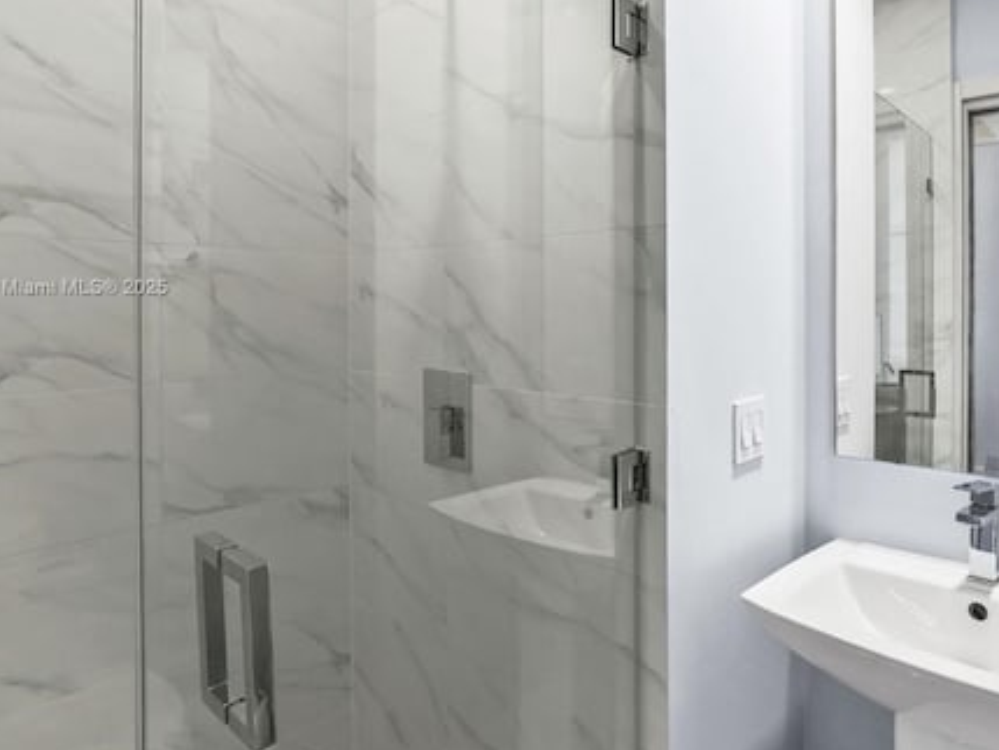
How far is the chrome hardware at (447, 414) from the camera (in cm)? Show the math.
Opposite edges: (448, 370), (447, 469)
Real size ≈ 14.1 cm
Size in the image = √((448 - 447)² + (469 - 370)²) = 99 px
Focal length ≈ 770 px
Depth = focal length × real size / size in the image = 770 × 14.1 / 99 = 109.7 cm
